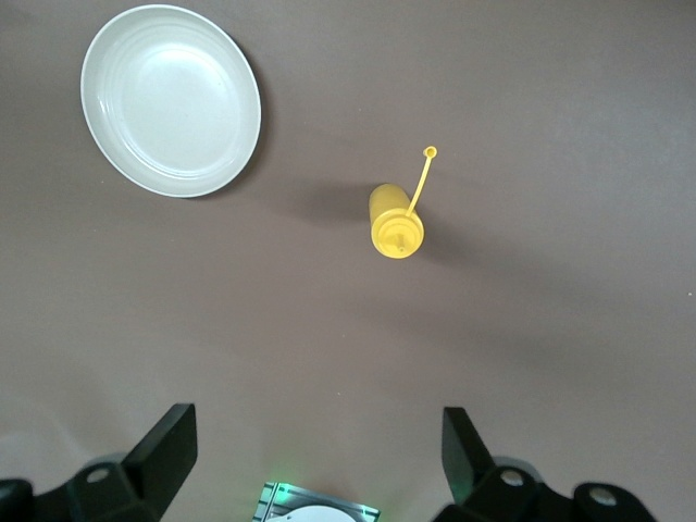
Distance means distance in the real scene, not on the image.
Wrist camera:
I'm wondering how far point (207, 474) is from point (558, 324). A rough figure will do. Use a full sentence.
The straight-line distance between point (558, 324) and point (207, 474) is 0.59 m.

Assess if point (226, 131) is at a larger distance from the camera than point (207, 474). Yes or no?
no

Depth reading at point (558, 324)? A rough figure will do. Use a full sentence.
Measured from the camera, point (558, 324) is 0.56 m away.

